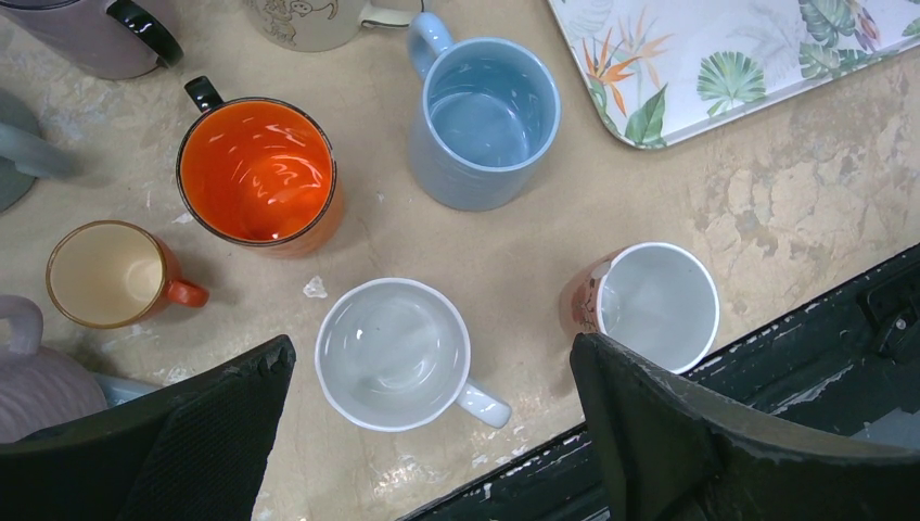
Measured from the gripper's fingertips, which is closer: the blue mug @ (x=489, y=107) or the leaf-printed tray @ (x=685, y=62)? The blue mug.
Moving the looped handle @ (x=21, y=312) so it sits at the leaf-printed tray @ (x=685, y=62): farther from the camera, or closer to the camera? Farther.
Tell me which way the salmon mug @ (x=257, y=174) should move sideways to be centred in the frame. Right.
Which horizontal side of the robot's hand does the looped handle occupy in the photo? Left.
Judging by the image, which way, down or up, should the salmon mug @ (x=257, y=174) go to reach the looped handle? Down.
